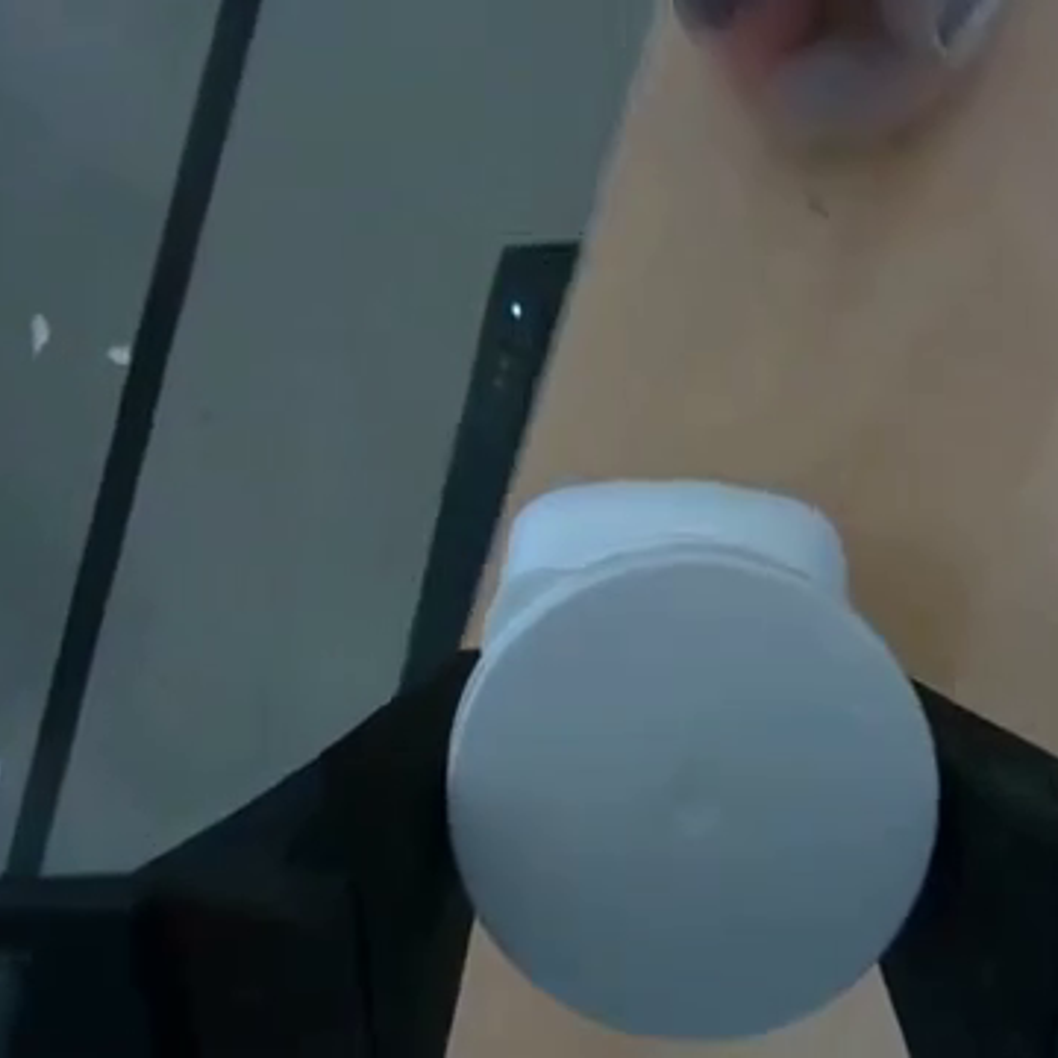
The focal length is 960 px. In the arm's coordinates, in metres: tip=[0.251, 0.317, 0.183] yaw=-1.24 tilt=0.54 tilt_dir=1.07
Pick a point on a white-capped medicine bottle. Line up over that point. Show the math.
White-capped medicine bottle: at (689, 771)
Spot straight below the gripper: (673, 703)
Error right in the picture ≈ 0.011 m
Error up in the picture ≈ -0.002 m
Picture right, in the arm's axes = (cos(yaw), sin(yaw)) = (cos(-1.24), sin(-1.24)) = (0.325, -0.946)
Picture up, in the arm's axes = (-sin(yaw), cos(yaw)) = (0.946, 0.325)
Move = error right × picture right + error up × picture up = 0.011 × (0.325, -0.946) + (-0.002) × (0.946, 0.325) = (0.002, -0.011) m
Target = tip + move = (0.251, 0.317) + (0.002, -0.011) = (0.253, 0.306) m
Distance to move = √(0.002² + (-0.011)²) = 0.011 m
Lined up already (within 0.02 m)? 0.011 < 0.02, so yes
